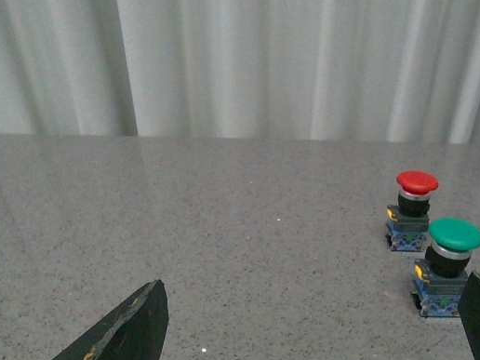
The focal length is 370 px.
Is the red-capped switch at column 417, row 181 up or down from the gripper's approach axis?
Down.
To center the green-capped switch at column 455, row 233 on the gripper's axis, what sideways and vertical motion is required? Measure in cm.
Right by 12.1 cm, down by 8.1 cm.
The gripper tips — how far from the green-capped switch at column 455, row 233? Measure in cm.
About 20.5 cm.
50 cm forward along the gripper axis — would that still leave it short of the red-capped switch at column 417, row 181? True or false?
False.
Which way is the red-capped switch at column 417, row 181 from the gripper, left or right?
Right.
